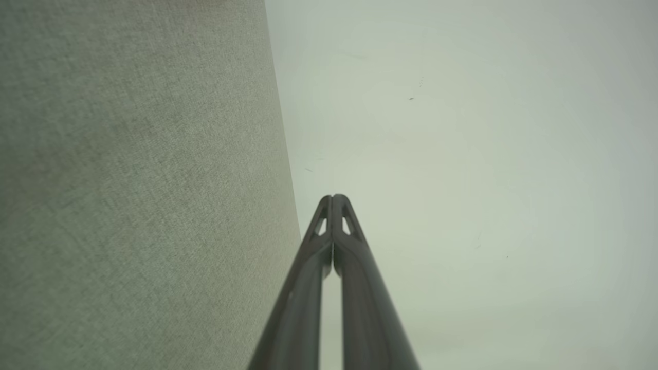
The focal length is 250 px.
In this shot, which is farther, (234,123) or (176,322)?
(234,123)

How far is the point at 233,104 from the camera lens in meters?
0.284

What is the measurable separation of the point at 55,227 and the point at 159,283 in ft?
0.254

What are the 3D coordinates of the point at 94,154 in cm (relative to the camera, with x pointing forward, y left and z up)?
(12.5, 12.3, 2.3)

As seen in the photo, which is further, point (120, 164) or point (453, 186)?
point (453, 186)

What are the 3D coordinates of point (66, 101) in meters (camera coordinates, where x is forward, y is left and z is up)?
(0.111, 0.125, 0.046)

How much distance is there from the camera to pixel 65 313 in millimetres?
114

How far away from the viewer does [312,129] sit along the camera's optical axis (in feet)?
2.000

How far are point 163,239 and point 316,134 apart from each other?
0.488 meters

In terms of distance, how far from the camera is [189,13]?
19.7 cm

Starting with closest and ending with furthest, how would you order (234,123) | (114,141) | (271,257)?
(114,141), (234,123), (271,257)

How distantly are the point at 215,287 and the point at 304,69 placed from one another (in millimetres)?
480

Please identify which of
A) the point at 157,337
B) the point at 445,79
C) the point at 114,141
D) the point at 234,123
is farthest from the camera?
the point at 445,79

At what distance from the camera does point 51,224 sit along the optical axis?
107 mm

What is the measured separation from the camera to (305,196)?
2.292 ft

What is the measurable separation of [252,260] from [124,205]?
21.7 cm

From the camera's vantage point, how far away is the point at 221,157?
25.2 cm

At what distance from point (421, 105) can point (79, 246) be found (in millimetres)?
609

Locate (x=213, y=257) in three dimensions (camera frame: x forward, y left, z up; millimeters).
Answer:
(236, 110, -57)

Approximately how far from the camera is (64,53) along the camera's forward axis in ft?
0.354

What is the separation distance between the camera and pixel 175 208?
183 millimetres

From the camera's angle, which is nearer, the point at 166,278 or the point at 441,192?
the point at 166,278
